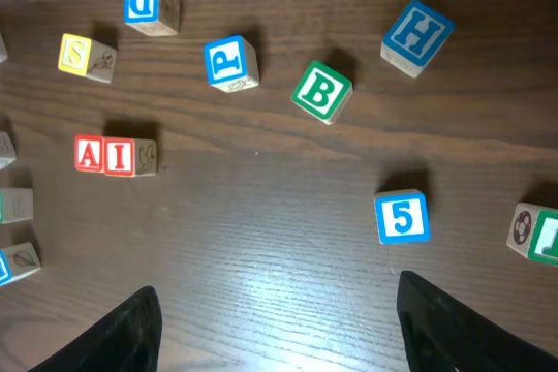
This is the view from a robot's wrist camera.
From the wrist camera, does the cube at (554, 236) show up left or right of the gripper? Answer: right
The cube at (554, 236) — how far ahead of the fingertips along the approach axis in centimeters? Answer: 8.8
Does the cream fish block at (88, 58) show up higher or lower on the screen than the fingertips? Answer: higher
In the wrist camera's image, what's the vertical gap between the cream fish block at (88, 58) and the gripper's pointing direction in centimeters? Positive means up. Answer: 5.2
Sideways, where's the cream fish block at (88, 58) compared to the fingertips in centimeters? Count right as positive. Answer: -14.6
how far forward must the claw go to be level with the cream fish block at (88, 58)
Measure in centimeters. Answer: 21.3
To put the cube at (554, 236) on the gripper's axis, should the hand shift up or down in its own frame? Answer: down
